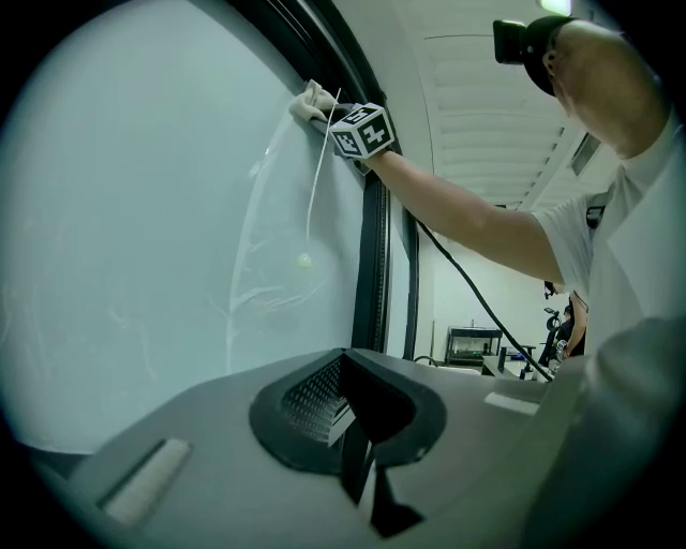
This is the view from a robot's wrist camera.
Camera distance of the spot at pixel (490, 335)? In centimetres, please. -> About 213.7cm.
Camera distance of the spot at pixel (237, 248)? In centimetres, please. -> About 19.9cm.
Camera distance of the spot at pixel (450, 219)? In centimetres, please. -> About 27.6cm.
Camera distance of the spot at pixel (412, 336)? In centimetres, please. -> About 223.6cm.
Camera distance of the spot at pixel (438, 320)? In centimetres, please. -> About 256.0cm.
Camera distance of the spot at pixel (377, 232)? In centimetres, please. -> About 55.5cm.
